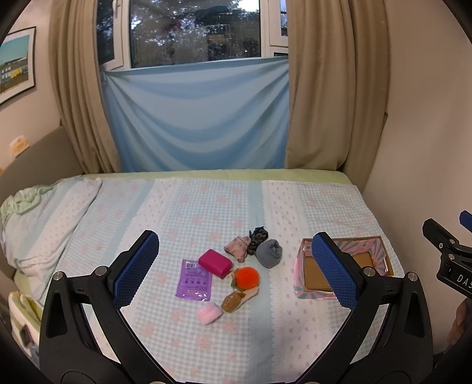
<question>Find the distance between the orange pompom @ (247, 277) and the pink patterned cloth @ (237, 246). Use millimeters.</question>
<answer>About 133 millimeters, straight-line.</answer>
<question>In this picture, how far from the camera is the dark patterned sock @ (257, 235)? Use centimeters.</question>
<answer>Roughly 64.4 centimeters.</answer>
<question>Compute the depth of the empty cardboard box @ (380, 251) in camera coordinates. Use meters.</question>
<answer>It's roughly 0.464 meters from the lens.</answer>
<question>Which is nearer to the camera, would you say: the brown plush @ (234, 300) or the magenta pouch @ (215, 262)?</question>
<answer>The brown plush sits closer.</answer>
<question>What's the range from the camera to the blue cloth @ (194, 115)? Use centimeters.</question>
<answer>Roughly 100.6 centimeters from the viewpoint.</answer>
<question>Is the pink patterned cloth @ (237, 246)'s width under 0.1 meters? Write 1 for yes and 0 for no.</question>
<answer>1</answer>
